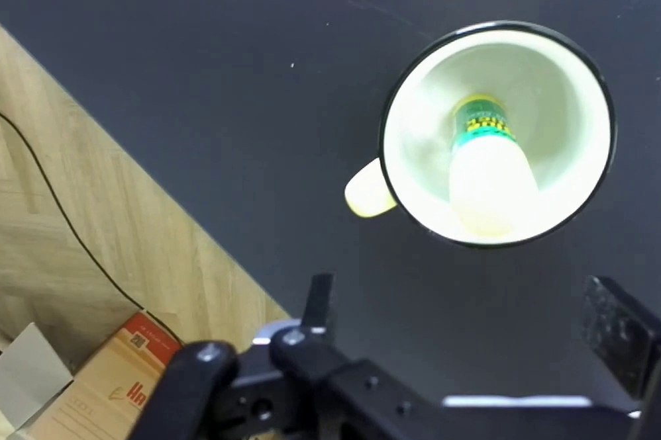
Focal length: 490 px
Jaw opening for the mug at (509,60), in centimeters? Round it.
9cm.
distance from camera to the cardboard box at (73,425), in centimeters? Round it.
104cm.
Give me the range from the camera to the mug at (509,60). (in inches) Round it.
7in.
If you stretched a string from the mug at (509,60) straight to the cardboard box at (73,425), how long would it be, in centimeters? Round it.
120cm.
